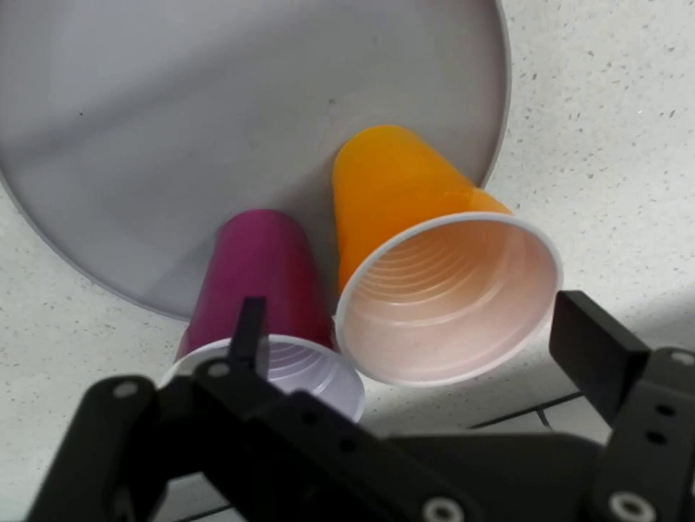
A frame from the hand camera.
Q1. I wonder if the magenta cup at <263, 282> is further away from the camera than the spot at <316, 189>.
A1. nope

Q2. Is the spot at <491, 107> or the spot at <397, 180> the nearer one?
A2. the spot at <397, 180>

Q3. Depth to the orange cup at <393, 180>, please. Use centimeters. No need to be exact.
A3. 22 cm

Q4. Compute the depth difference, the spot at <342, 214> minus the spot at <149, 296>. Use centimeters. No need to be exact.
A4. -8 cm

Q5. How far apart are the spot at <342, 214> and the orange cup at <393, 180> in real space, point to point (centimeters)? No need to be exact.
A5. 3 cm

